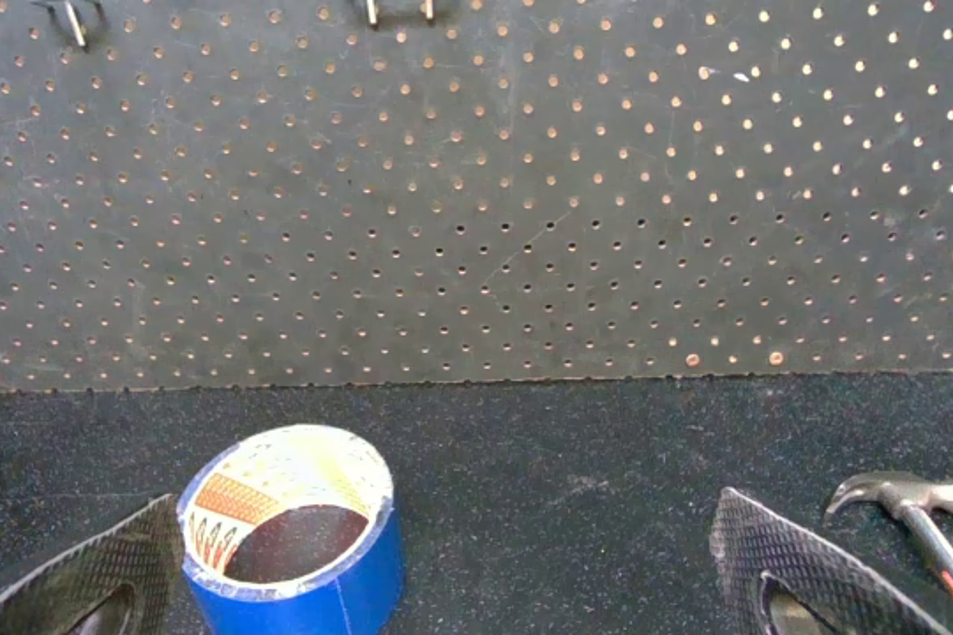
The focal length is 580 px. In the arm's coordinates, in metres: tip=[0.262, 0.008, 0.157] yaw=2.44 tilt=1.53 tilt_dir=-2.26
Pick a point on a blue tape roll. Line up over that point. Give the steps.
Blue tape roll: pixel (295, 528)
Where the gripper would land: below the image
Error right in the image ≈ -0.086 m
Error up in the image ≈ 0.121 m
Image right, in the arm's axes = (cos(yaw), sin(yaw)) = (cos(2.44), sin(2.44)) = (-0.764, 0.645)
Image up, in the arm's axes = (-sin(yaw), cos(yaw)) = (-0.645, -0.764)
Move = error right * image right + error up * image up = -0.086 * (-0.764, 0.645) + 0.121 * (-0.645, -0.764) = (-0.012, -0.148) m
Goal = tip + move = (0.262, 0.008) + (-0.012, -0.148) = (0.250, -0.140) m
Distance to move = sqrt((-0.012)^2 + (-0.148)^2) = 0.148 m
Lined up before moving (within 0.02 m)? 0.148 >= 0.02, so no
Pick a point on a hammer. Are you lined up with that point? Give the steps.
Hammer: pixel (920, 517)
Where the gripper would land: below the image
Error right in the image ≈ 0.199 m
Error up in the image ≈ 0.110 m
Image right, in the arm's axes = (cos(yaw), sin(yaw)) = (cos(2.44), sin(2.44)) = (-0.764, 0.645)
Image up, in the arm's axes = (-sin(yaw), cos(yaw)) = (-0.645, -0.764)
Move = error right * image right + error up * image up = 0.199 * (-0.764, 0.645) + 0.110 * (-0.645, -0.764) = (-0.223, 0.044) m
Goal = tip + move = (0.262, 0.008) + (-0.223, 0.044) = (0.039, 0.052) m
Distance to move = sqrt((-0.223)^2 + 0.044^2) = 0.227 m
Lined up (within 0.02 m)? 0.227 >= 0.02, so no
